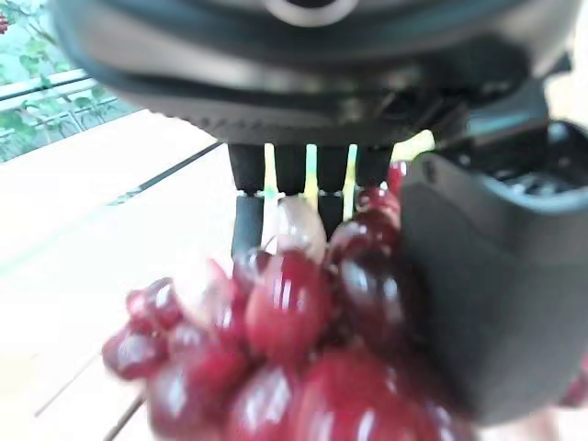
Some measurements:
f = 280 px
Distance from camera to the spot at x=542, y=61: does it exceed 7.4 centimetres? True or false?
False
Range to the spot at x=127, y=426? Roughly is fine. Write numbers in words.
Fifteen centimetres
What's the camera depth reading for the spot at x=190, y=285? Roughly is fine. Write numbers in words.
Ten centimetres
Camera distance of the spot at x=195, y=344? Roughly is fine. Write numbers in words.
Eight centimetres
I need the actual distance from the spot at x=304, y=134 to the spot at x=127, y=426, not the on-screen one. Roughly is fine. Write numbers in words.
Eighteen centimetres
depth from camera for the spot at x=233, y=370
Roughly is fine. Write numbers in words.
Eight centimetres
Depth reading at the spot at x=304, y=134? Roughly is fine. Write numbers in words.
Seven centimetres
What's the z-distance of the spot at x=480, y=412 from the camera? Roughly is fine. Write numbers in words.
Seven centimetres
